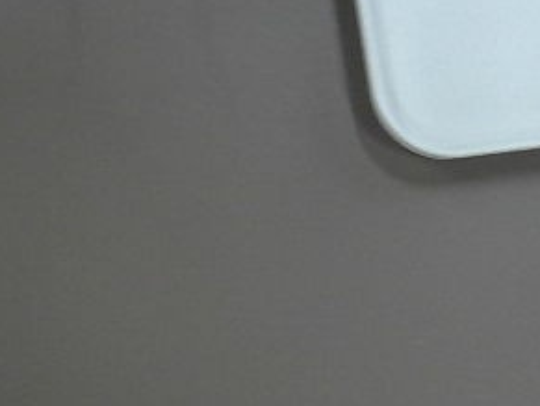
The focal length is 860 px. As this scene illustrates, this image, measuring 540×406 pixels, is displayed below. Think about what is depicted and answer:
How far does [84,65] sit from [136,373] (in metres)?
0.121

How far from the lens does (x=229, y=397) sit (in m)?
0.324

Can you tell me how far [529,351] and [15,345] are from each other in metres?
0.206

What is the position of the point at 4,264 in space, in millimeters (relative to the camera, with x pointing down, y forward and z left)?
(23, 319, 97)

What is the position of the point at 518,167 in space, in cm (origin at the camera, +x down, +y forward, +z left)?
(-1.5, 37.7, -10.8)

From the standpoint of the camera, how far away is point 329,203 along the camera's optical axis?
0.353 meters

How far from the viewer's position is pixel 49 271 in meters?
0.321

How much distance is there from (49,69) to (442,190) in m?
0.166

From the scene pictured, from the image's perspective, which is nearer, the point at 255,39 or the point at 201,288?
the point at 201,288

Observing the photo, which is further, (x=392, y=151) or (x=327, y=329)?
(x=392, y=151)

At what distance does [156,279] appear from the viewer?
33.0 centimetres

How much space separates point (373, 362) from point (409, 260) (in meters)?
0.045

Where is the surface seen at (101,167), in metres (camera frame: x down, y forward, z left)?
(-0.013, 0.336, 0.065)

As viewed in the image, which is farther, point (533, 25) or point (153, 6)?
point (533, 25)

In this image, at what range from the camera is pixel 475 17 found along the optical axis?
389 millimetres

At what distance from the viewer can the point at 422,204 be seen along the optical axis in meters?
0.362

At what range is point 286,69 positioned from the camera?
1.189ft

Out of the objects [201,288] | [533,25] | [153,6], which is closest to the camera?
[201,288]

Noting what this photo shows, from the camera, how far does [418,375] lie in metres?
0.343

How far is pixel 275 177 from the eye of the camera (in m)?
0.350

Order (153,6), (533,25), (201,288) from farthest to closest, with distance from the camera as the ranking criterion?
(533,25) > (153,6) > (201,288)

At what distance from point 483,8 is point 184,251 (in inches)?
6.88

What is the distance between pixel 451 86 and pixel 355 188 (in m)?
0.065
